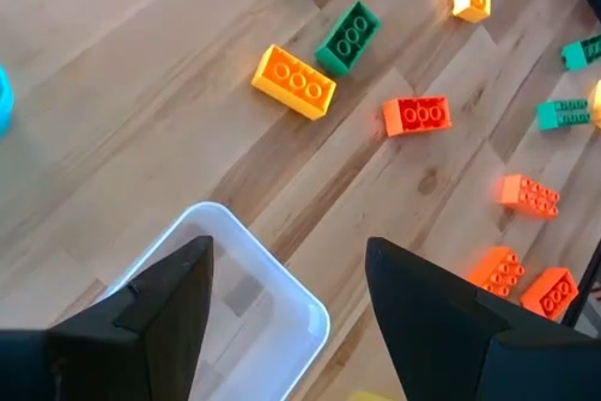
Input: By how much should the gripper move forward to bring its tips level with the green block near <347, 40>?
Output: About 275 millimeters
Input: Along the line the hand is pointing, how far ahead of the fingertips does the orange-red block near <547, 298> lie?
Output: About 255 millimeters
Input: Is 99 millimeters more than the distance from the fingertips to the orange-yellow block near <286, 78>?
Output: No
Input: Across and up/down, how far is the green block near <347, 40> from where the TCP is pointing?
Output: 66 millimeters to the right, 63 millimeters up
Input: teleop check: sideways distance from claw to the orange-red block near <547, 298>?
Output: 299 millimeters to the right
